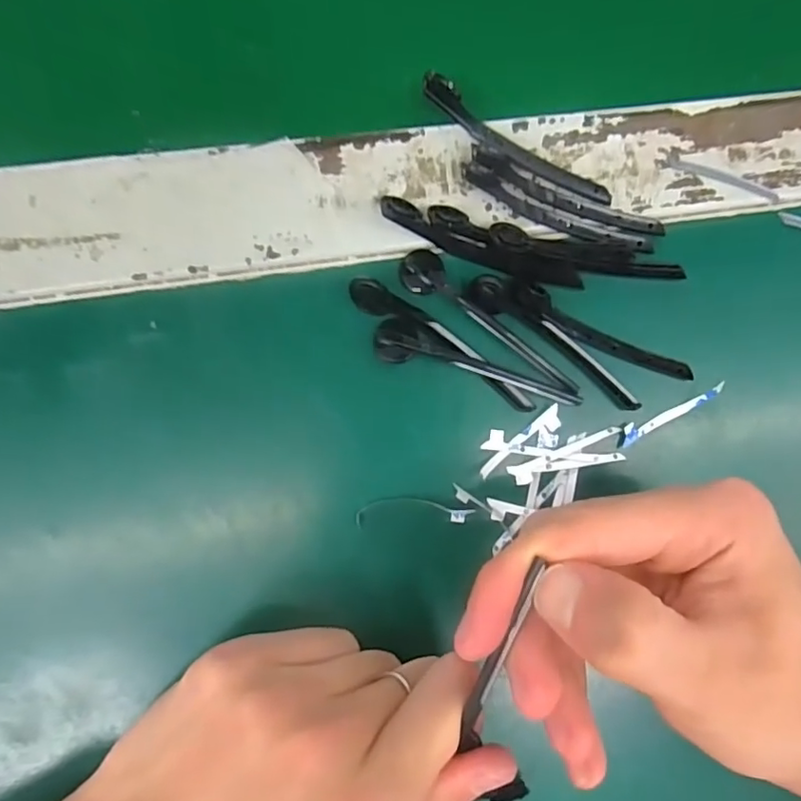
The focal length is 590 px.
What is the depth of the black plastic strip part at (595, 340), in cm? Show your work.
Edges: (517, 295), (690, 381)
Physical span ≈ 7.0 cm
Span in the image = √((690 - 517)² + (381 - 295)²) = 193 px
Distance = focal length × physical span / span in the image = 590 × 7.0 / 193 = 21.4 cm
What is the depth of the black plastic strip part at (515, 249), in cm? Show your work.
Edges: (380, 206), (682, 278)
Physical span ≈ 10.6 cm
Span in the image = √((682 - 380)² + (278 - 206)²) = 310 px
Distance = focal length × physical span / span in the image = 590 × 10.6 / 310 = 20.2 cm
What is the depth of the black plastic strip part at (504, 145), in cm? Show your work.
Edges: (423, 81), (607, 207)
Physical span ≈ 7.7 cm
Span in the image = √((607 - 423)² + (207 - 81)²) = 223 px
Distance = focal length × physical span / span in the image = 590 × 7.7 / 223 = 20.4 cm
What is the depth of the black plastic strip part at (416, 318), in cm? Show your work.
Edges: (349, 293), (532, 411)
Physical span ≈ 7.4 cm
Span in the image = √((532 - 349)² + (411 - 293)²) = 218 px
Distance = focal length × physical span / span in the image = 590 × 7.4 / 218 = 20.0 cm
